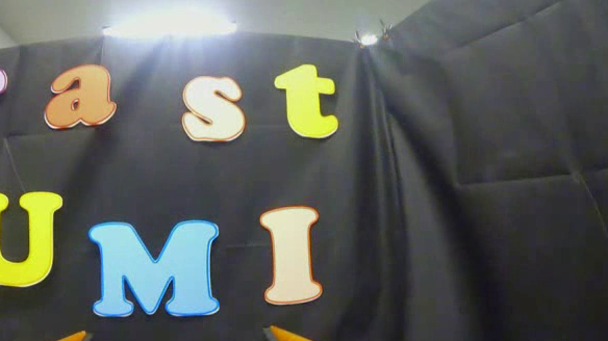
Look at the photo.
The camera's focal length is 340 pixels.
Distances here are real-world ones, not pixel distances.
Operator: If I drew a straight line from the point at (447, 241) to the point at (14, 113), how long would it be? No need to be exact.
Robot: approx. 130 cm
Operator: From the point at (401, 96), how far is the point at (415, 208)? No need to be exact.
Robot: approx. 39 cm
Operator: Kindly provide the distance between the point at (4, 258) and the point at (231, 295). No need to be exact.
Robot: approx. 64 cm
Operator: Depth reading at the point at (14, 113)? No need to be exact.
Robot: approx. 70 cm
